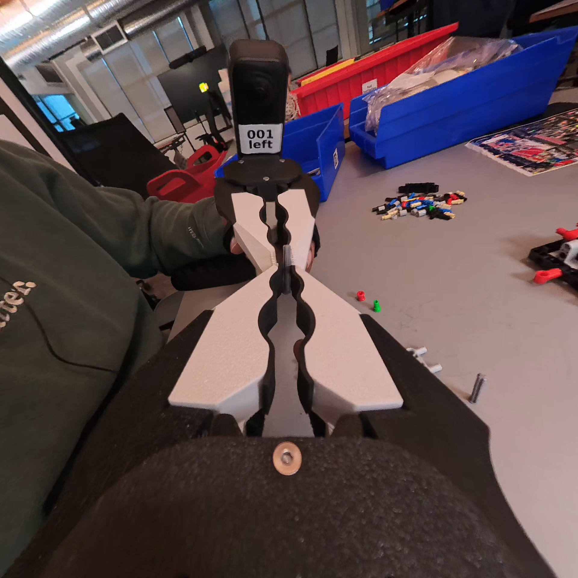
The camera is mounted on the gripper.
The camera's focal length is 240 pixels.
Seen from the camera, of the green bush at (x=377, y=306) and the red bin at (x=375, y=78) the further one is the red bin.
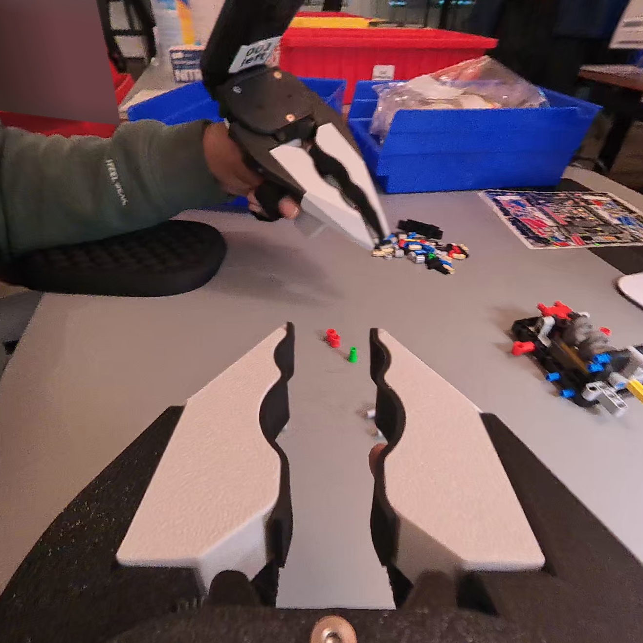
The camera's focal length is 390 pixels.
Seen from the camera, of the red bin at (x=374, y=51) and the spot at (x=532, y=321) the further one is the red bin at (x=374, y=51).
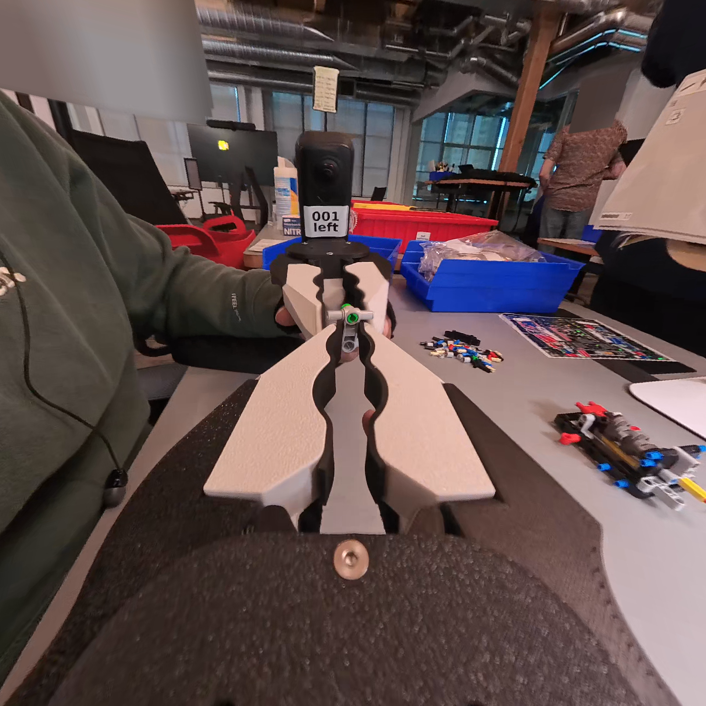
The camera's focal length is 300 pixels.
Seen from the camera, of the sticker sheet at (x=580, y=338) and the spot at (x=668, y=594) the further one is the sticker sheet at (x=580, y=338).
